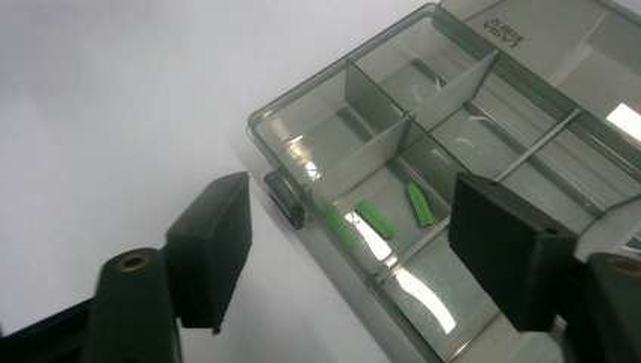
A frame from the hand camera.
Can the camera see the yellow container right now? Nope
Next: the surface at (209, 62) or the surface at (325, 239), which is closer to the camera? The surface at (325, 239)
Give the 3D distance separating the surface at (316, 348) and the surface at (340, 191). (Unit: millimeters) 79 millimeters
